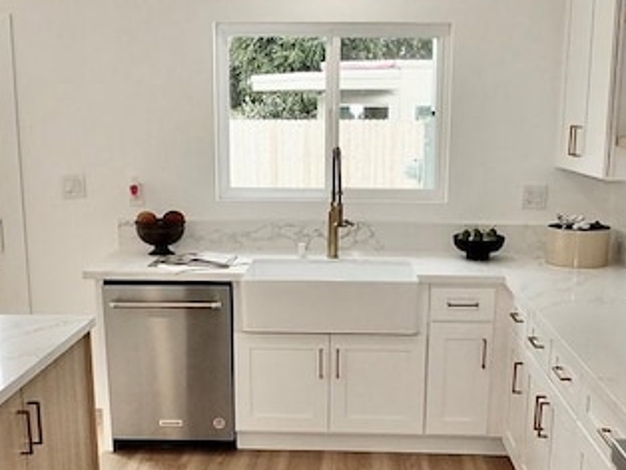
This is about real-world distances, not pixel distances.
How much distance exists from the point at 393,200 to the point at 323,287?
84 cm

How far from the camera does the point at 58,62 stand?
4.26m

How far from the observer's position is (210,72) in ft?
13.9

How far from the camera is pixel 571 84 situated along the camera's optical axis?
12.9 feet

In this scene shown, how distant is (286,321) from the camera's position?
3729mm

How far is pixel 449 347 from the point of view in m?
3.74

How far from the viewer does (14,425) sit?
225cm

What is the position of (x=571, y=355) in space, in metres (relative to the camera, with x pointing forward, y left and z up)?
(2.56, -0.80, -0.37)

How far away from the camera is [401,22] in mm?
4185

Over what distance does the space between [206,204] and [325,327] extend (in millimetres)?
1015

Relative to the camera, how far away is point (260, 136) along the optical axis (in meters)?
4.38

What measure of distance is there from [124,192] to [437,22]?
1.76 metres

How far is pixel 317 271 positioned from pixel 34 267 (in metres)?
1.54

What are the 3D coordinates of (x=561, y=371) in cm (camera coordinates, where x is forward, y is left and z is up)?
(273, -82, -45)

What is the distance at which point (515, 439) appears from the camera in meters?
3.50

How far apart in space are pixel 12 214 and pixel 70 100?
655 millimetres

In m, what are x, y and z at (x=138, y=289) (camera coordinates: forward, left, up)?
(3.78, 0.79, -0.25)

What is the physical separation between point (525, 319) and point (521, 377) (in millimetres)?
261
